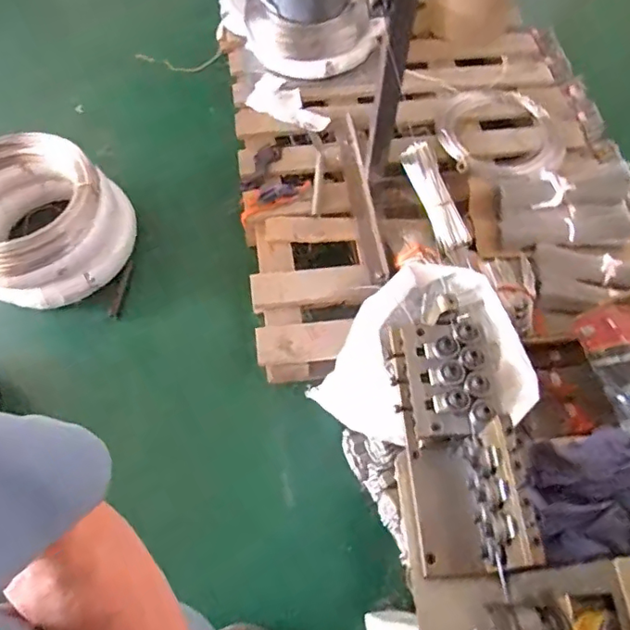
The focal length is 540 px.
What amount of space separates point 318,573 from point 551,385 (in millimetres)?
711

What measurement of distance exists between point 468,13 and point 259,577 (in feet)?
5.823

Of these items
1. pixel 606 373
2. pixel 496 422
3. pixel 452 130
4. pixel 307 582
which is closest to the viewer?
pixel 496 422

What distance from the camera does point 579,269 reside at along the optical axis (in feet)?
4.381

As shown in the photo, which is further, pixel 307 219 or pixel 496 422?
pixel 307 219

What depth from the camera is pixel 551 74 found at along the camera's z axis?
167.7cm

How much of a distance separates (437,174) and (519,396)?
715 mm

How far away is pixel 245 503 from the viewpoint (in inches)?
54.99

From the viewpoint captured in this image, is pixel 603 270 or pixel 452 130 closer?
pixel 603 270

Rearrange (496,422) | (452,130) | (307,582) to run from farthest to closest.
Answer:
(452,130)
(307,582)
(496,422)

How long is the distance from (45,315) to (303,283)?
0.831m

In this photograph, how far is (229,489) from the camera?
1.429 metres

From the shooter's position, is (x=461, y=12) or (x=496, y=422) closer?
(x=496, y=422)

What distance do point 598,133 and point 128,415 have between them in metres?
1.662

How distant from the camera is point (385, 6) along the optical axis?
40.29 inches

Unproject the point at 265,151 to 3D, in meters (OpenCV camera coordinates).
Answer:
(-0.143, -0.470, 1.545)

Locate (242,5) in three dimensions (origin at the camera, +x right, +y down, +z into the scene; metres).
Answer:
(-0.232, -0.990, 1.716)

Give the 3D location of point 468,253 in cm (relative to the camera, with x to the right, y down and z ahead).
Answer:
(39.6, -15.9, 138.5)

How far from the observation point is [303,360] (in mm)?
1292

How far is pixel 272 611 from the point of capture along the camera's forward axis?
1215mm

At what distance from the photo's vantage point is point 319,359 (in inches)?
50.55

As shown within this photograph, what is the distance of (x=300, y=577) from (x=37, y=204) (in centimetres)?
126.3

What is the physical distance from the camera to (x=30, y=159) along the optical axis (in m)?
1.463
